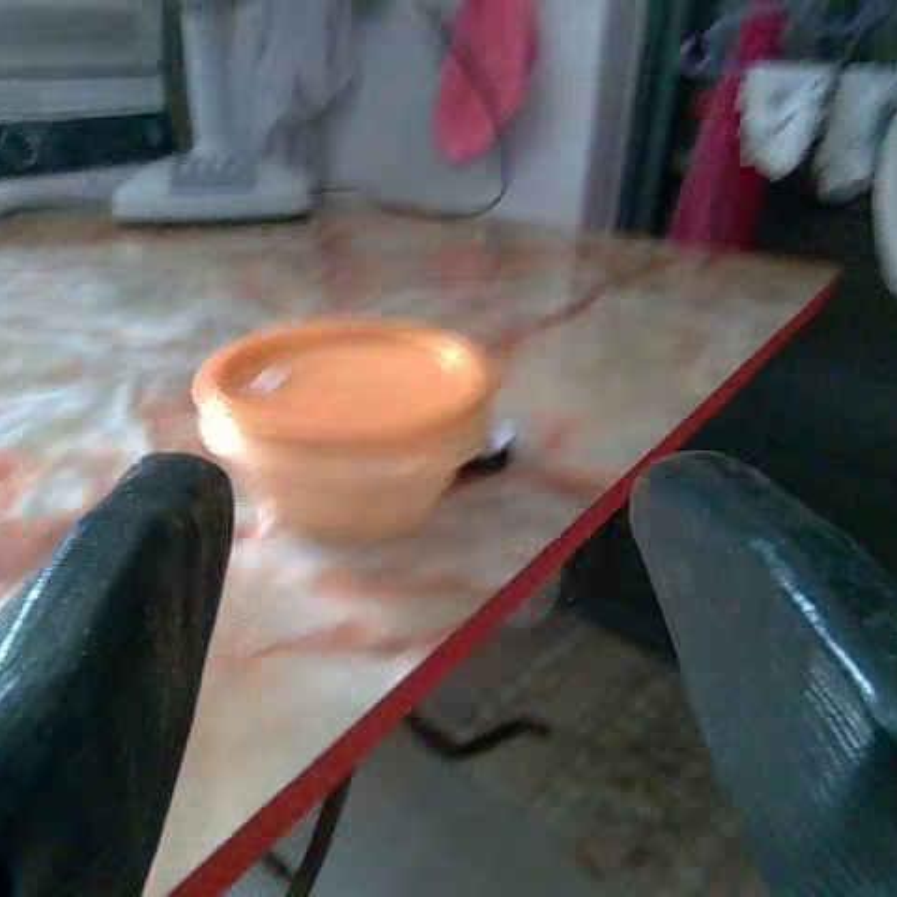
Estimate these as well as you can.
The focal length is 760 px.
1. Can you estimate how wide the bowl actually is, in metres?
0.119 meters
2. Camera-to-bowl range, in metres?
0.282 meters
